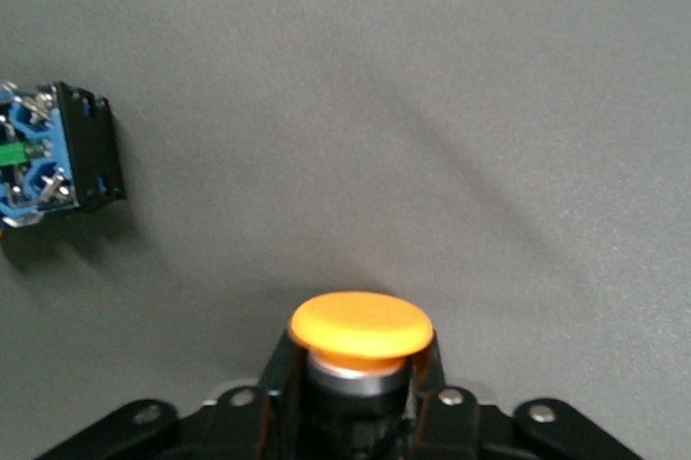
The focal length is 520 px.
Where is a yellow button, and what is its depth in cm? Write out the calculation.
Position in the image: (359, 326)
Edges: (291, 318), (429, 342)
Size in the image = sqrt((429 - 291)^2 + (342 - 318)^2) = 140 px
Physical size: about 3.8 cm
Distance = focal length * physical size / size in the image = 520 * 3.8 / 140 = 14.1 cm
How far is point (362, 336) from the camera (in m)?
0.133
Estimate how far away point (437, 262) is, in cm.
16.6
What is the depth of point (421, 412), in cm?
11.6
